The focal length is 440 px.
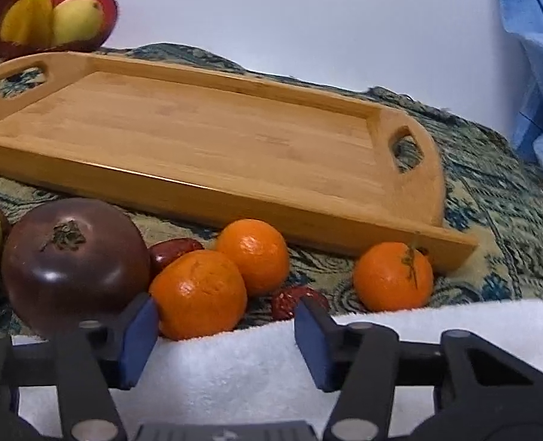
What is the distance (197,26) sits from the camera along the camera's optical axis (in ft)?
2.55

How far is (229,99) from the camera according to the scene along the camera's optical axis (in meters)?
0.43

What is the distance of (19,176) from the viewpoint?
0.800 ft

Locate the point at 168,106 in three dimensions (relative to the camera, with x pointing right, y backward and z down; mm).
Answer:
(-91, -386, -102)

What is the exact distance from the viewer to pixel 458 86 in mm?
781

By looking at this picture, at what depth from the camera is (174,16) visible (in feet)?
2.53

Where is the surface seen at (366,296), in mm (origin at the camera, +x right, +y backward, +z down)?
(46, -213, 37)

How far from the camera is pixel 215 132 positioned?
34.7cm

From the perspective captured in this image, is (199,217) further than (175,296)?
Yes

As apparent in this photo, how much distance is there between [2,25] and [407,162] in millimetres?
608

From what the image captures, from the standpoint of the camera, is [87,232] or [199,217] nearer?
[87,232]

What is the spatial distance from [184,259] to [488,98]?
80.2 centimetres

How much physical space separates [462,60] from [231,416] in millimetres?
810

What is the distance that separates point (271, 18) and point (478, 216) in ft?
1.93

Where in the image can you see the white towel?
[511,340]

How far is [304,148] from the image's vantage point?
0.35 meters

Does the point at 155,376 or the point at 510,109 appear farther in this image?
the point at 510,109

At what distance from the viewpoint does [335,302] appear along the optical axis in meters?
0.22
